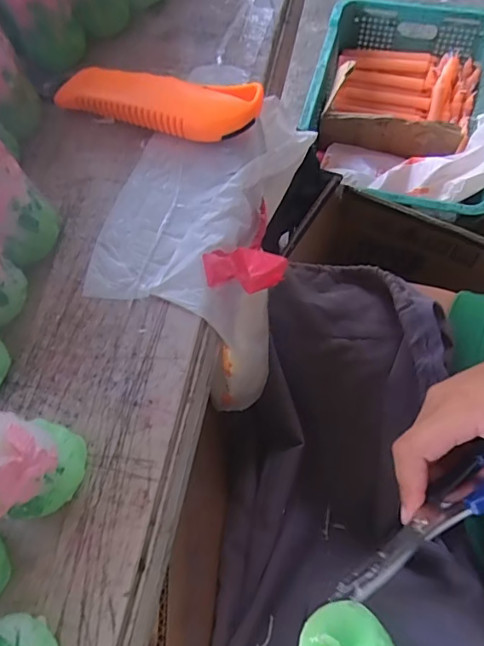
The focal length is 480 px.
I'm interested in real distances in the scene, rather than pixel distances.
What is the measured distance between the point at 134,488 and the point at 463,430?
18.0 cm

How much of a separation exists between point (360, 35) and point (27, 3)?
0.938 metres

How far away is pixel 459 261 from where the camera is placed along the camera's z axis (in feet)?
2.663

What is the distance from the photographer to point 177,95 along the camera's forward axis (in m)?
0.290

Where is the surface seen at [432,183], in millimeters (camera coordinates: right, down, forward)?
(336, -246, 839)

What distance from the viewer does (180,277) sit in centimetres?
25.9

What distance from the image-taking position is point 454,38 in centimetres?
100.9

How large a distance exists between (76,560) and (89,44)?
12.84 inches

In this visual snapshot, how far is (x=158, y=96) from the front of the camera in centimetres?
29.2

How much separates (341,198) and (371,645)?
0.681 metres

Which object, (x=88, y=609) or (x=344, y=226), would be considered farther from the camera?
(x=344, y=226)

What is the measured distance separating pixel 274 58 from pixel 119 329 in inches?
8.91

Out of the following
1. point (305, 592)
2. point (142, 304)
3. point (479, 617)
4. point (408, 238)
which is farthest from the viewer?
point (408, 238)

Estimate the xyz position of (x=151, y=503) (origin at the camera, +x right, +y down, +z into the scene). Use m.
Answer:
(-0.042, 0.083, 0.220)

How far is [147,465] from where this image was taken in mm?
226

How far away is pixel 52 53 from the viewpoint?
0.318m

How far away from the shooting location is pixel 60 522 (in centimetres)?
21.6

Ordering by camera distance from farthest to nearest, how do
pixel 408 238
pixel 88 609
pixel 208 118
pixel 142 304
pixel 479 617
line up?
pixel 408 238 → pixel 479 617 → pixel 208 118 → pixel 142 304 → pixel 88 609

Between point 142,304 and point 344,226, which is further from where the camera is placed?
point 344,226

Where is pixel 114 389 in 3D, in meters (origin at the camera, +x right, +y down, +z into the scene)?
(-0.064, 0.034, 0.240)

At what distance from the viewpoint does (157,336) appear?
0.251m

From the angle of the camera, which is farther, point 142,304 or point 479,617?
point 479,617

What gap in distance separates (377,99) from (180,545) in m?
1.046
